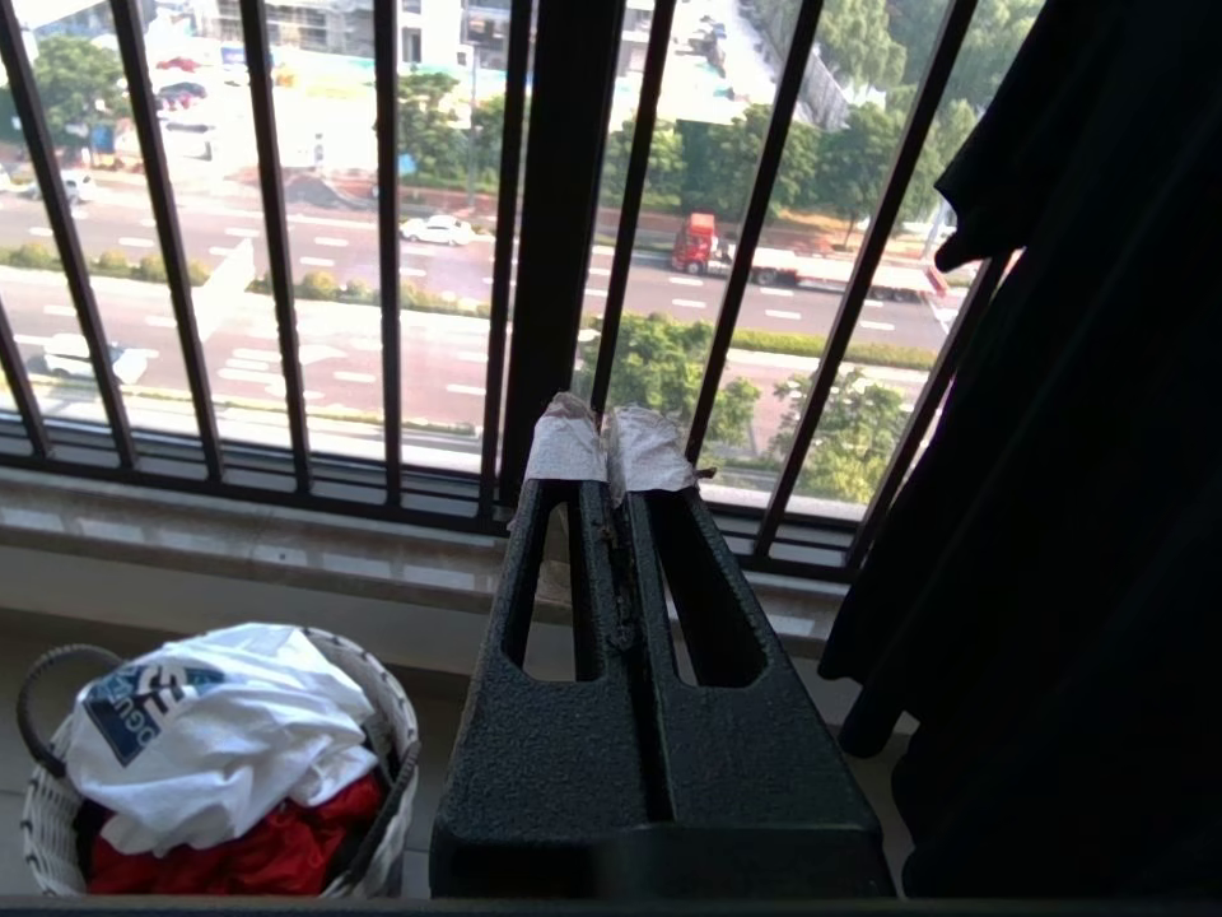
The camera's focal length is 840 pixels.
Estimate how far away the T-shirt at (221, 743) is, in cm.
84.0
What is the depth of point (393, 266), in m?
0.937
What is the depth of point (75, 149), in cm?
90.3
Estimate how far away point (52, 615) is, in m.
1.287
